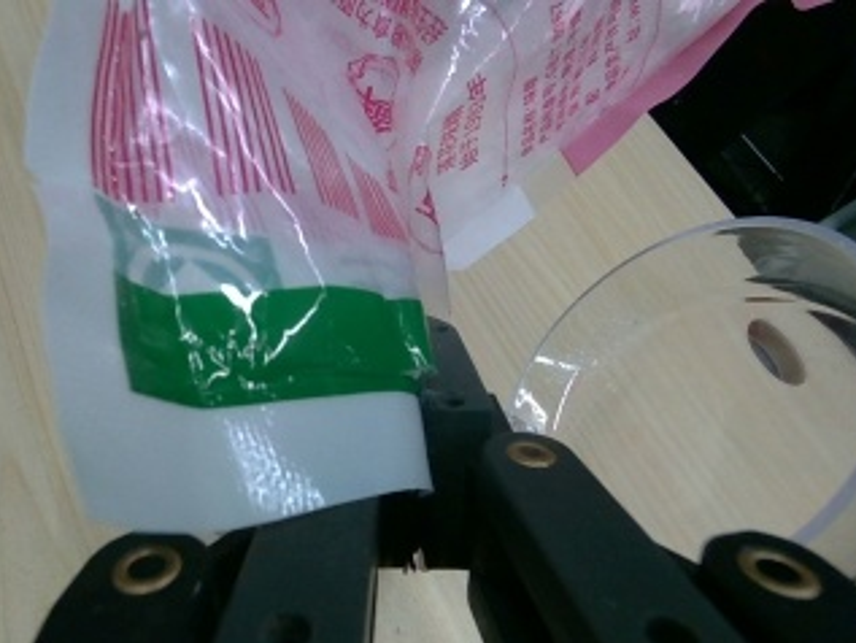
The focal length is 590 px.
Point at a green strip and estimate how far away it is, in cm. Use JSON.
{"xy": [314, 341], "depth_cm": 7.4}
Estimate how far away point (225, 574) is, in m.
0.063
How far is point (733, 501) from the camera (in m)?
0.312
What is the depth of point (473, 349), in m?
0.298
